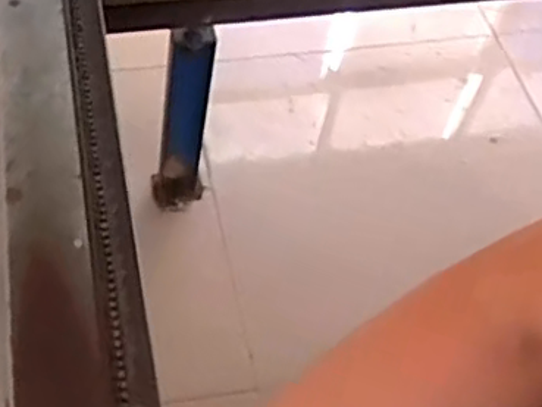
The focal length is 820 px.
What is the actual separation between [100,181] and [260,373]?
78.8cm

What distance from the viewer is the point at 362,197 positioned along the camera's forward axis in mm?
1783

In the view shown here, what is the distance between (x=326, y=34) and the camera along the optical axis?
1.984 m

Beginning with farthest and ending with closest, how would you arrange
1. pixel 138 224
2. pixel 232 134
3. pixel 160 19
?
pixel 232 134 → pixel 138 224 → pixel 160 19

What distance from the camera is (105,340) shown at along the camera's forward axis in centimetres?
75.3

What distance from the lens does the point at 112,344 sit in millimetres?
743

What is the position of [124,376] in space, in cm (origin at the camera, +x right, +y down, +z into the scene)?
(-13.0, 15.2, 73.3)

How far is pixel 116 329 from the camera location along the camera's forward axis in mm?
751

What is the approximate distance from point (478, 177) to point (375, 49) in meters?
0.498

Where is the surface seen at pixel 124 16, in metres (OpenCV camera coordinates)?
(-0.231, -0.294, 1.256)

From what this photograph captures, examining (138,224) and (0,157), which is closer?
(0,157)

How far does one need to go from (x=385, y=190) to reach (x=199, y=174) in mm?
402

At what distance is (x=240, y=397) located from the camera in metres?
1.514

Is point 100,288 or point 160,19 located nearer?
point 100,288

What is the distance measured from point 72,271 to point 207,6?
2.097ft

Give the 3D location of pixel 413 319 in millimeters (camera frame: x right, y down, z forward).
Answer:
(73, 59, 443)

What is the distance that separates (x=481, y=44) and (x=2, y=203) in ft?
5.346

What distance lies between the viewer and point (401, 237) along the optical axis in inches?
68.78

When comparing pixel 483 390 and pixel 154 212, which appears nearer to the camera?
pixel 483 390

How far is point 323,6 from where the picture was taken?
1.327m

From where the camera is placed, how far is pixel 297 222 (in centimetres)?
172.7

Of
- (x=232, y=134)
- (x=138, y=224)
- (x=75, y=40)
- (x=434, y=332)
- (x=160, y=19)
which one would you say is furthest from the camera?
(x=232, y=134)

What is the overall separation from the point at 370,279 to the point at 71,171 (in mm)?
1003
